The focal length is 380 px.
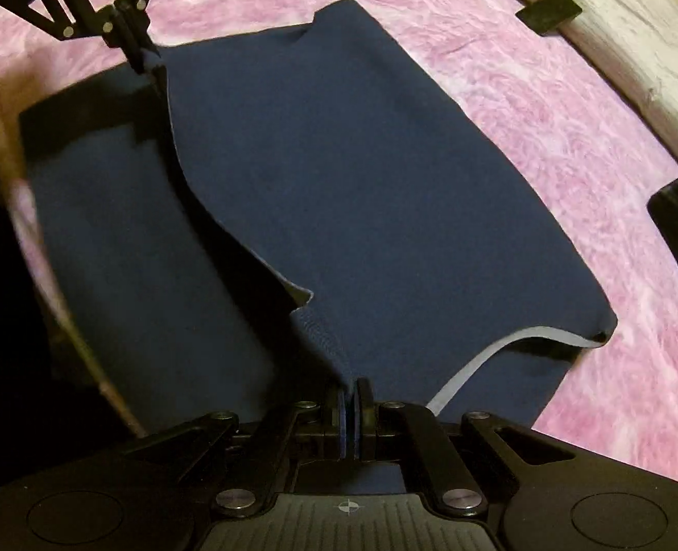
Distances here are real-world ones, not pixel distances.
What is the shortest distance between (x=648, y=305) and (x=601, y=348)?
0.13 meters

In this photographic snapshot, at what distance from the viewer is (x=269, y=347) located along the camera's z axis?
0.629ft

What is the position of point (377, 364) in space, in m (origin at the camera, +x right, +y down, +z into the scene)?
(0.023, 0.053, 0.225)

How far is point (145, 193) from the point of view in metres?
0.22

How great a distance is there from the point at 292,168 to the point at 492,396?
0.21m

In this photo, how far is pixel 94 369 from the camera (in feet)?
0.59

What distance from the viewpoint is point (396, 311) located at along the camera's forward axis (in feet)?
0.80

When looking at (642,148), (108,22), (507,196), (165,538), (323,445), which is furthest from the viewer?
(642,148)

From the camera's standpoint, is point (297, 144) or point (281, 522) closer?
point (281, 522)

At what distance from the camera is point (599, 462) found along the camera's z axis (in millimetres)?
58

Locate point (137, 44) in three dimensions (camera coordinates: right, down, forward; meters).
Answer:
(-0.148, -0.173, 0.217)

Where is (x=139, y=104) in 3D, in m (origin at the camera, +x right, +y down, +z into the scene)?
(-0.153, -0.134, 0.247)

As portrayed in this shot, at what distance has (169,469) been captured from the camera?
0.199ft

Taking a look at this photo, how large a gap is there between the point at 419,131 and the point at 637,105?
63.8 centimetres

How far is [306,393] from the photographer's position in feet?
0.59

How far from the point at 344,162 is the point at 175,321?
6.47 inches

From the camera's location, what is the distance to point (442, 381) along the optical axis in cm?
23.1

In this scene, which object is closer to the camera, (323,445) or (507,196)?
(323,445)

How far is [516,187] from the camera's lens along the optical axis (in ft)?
1.05

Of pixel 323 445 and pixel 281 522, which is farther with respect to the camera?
pixel 323 445

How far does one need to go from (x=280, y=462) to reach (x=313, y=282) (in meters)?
0.17

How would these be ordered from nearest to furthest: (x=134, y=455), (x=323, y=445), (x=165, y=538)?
(x=165, y=538), (x=134, y=455), (x=323, y=445)

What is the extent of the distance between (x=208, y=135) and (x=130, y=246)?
0.320ft
